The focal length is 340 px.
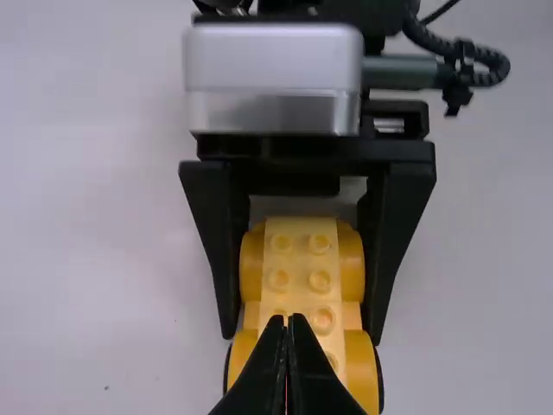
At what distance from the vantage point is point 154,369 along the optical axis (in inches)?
6.23

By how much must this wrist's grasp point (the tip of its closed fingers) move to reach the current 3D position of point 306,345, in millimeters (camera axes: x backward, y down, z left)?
(22, -5, -4)

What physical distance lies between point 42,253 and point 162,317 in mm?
88

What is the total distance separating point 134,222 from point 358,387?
15.5cm

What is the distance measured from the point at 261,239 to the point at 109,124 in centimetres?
18.1

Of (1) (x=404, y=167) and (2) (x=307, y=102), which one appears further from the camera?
(1) (x=404, y=167)

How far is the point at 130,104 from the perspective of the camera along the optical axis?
26.9 cm

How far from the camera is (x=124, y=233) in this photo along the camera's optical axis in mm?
201

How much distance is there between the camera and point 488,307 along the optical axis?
16.6 cm

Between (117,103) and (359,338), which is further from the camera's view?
(117,103)

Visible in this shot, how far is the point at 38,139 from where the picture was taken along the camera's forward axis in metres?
0.25

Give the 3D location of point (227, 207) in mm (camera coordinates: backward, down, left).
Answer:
(-138, -2, 23)

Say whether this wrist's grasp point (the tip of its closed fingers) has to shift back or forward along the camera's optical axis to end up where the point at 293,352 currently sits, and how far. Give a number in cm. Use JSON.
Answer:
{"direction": "back", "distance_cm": 2.4}

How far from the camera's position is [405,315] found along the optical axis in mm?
166

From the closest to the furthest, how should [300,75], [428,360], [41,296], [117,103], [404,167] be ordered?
[300,75], [404,167], [428,360], [41,296], [117,103]

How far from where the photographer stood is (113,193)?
0.718ft

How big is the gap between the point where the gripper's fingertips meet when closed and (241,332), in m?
0.05

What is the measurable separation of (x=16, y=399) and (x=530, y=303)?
0.25 m

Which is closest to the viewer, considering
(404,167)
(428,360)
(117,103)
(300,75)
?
(300,75)

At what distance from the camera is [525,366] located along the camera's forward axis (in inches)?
5.94

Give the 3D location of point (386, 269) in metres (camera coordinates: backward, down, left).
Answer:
(-0.139, 0.024, -0.042)

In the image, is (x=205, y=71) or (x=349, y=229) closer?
(x=205, y=71)

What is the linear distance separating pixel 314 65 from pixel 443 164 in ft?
0.56

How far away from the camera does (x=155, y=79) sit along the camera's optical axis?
285 millimetres

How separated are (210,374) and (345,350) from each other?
0.07 metres

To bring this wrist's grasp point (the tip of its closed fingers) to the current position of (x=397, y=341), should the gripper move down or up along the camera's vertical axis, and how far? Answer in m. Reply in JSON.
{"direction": "down", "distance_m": 0.028}

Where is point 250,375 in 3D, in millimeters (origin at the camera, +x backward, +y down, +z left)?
(-61, 30, 6)
